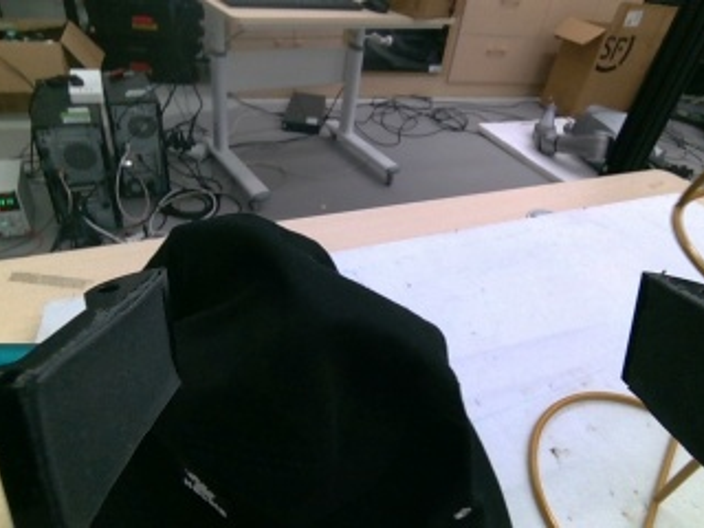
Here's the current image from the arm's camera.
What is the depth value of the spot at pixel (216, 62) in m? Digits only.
1.65

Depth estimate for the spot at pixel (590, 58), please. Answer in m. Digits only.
2.68

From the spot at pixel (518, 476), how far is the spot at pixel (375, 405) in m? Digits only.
0.18

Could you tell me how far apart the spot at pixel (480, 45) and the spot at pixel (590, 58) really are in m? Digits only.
0.62

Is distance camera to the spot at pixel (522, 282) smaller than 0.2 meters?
Nope.

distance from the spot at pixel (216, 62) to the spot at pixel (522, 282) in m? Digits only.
1.53

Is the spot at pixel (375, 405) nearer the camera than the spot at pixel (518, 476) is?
Yep.

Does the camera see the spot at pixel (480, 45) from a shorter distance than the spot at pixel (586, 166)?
Nope.

